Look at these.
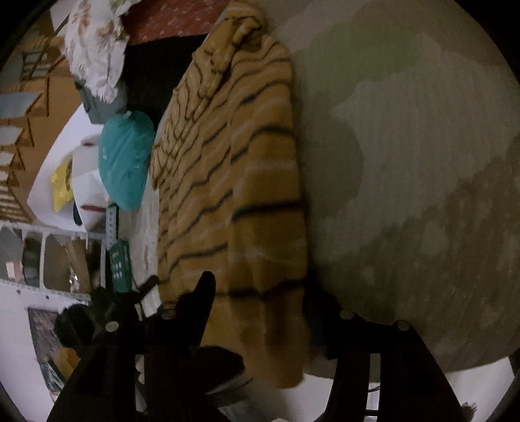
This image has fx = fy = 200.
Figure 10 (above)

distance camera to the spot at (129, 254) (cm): 70.5
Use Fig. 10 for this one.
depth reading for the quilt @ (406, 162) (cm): 6.7
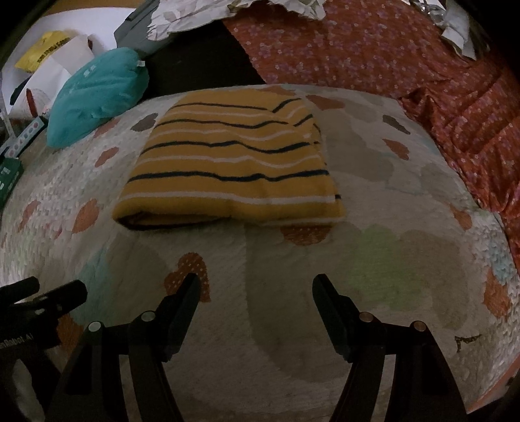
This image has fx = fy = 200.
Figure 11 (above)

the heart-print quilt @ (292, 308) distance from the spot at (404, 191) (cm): 22.3
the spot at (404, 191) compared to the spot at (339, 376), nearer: spot at (339, 376)
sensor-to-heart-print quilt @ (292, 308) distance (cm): 14.2
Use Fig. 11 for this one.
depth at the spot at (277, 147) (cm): 17.5
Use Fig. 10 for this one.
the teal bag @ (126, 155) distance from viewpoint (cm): 53.7
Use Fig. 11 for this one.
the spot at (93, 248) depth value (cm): 17.2
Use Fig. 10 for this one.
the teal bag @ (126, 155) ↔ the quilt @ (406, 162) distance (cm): 71.7
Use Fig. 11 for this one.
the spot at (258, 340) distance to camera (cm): 12.7
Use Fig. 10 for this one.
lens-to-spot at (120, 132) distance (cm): 50.0
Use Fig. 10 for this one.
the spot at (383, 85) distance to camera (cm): 7.0
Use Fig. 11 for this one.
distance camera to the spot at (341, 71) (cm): 39.7
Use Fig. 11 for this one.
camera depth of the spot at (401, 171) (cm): 24.4
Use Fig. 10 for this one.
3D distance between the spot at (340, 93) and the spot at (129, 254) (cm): 86.9
